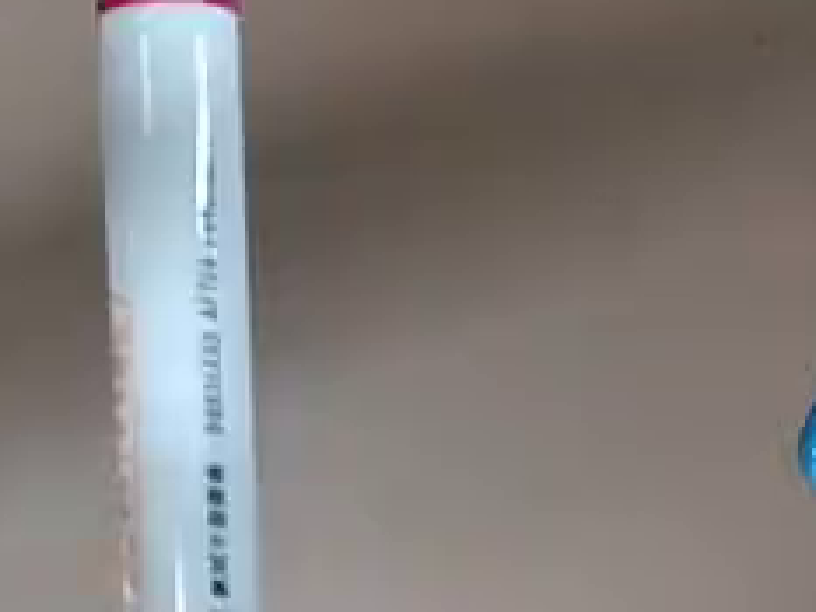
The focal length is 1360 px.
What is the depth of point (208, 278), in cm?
14.0
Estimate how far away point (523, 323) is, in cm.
68.7
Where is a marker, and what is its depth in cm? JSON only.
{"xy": [173, 141], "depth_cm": 13.8}
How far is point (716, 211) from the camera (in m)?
0.683
